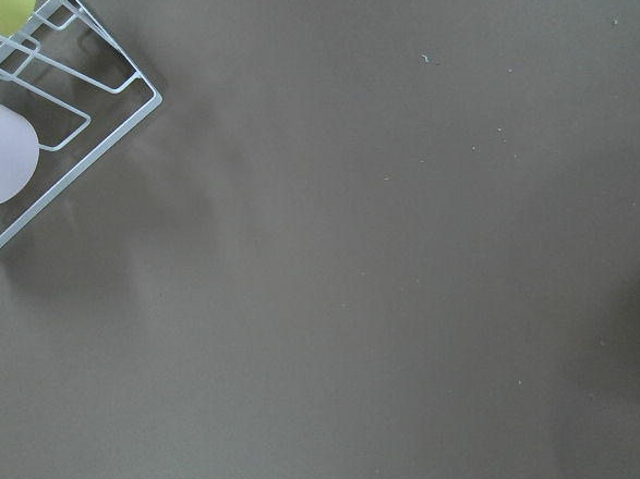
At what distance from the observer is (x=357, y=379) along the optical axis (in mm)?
411

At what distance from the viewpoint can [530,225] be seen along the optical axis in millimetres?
405

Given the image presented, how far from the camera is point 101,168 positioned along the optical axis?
0.43m

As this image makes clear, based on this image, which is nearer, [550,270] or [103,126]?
[550,270]

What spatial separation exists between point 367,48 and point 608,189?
22.4 cm

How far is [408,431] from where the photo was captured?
1.334 feet

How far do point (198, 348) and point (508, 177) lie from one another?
0.29m

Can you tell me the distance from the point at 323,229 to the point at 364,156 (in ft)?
0.23

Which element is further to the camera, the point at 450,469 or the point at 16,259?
the point at 16,259

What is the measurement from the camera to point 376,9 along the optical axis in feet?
1.38

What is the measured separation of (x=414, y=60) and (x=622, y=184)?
0.19 m

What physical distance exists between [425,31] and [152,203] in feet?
0.88

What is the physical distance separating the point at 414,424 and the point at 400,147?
223 mm

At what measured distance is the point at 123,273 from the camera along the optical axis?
42.8 cm

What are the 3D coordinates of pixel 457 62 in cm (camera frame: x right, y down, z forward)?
(11.2, -14.5, 41.4)

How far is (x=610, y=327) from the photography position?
1.307 ft

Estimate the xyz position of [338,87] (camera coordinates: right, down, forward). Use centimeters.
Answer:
(1.5, -12.6, 42.0)

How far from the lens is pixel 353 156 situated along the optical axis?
1.369 ft

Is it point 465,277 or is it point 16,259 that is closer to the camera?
point 465,277

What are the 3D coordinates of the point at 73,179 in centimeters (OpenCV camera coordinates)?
(-21.1, -5.2, 43.2)

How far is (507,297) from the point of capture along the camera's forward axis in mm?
404
